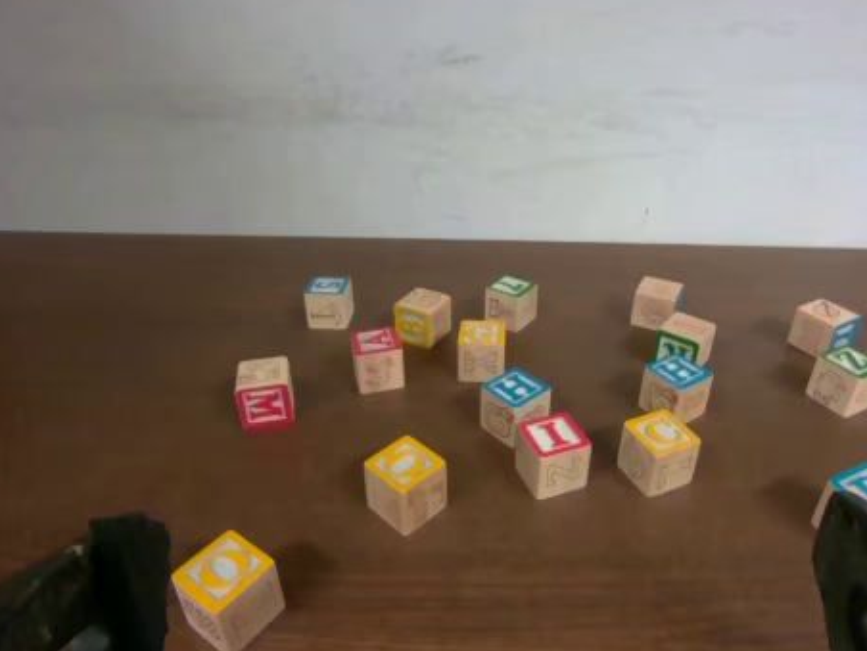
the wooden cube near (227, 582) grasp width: 39 mm.
